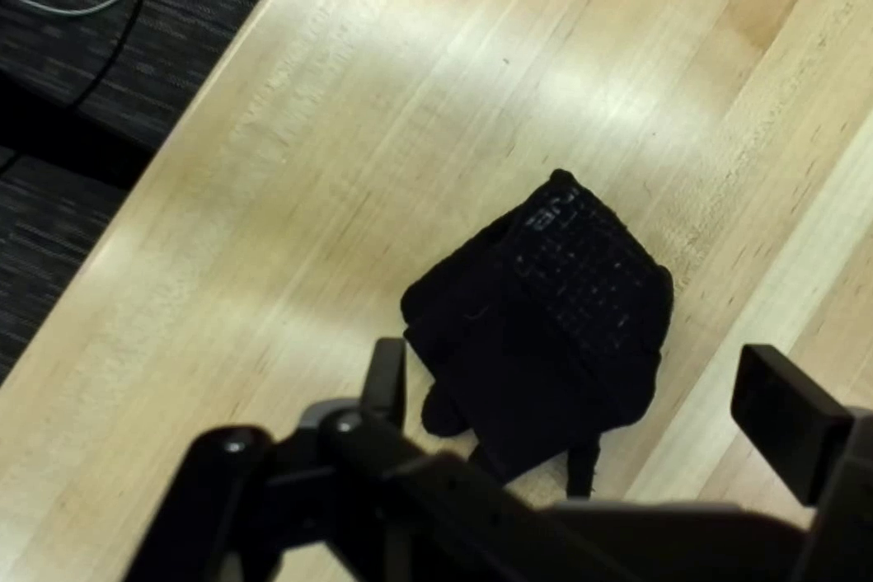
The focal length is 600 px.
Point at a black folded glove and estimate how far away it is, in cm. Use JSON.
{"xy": [545, 354], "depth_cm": 23.9}
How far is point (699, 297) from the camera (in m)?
0.268
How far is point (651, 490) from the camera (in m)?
0.264
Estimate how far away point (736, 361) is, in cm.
26.6
